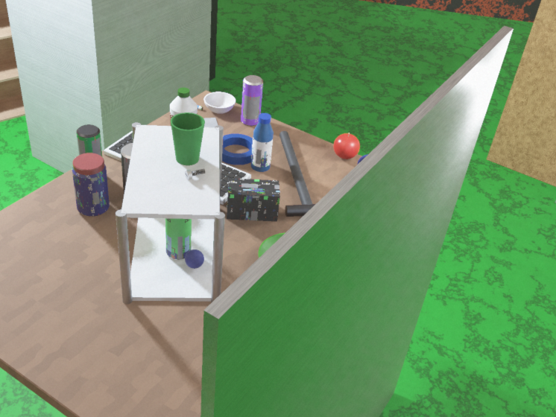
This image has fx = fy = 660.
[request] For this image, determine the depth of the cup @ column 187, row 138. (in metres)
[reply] 1.24 meters
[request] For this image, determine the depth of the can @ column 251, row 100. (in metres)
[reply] 1.79 meters
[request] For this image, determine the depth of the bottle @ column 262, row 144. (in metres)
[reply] 1.63 meters
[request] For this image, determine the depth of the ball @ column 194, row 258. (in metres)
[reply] 1.35 meters
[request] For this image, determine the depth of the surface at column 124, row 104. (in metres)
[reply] 2.70 meters
